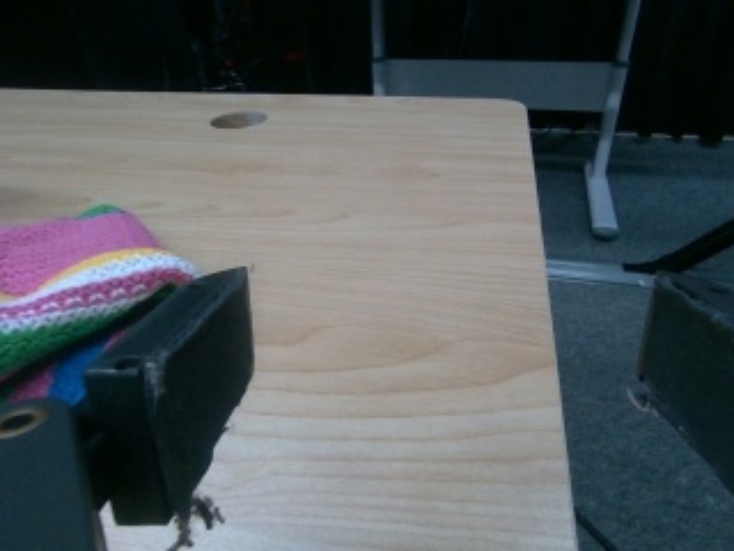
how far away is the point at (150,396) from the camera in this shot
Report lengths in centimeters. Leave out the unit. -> 6.4
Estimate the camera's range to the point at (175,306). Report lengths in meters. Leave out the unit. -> 0.080
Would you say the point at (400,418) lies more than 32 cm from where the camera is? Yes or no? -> No.
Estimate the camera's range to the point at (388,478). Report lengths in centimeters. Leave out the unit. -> 15.1
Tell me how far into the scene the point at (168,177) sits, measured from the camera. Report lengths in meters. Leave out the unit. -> 0.349
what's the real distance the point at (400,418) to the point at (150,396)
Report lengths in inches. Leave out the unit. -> 4.6
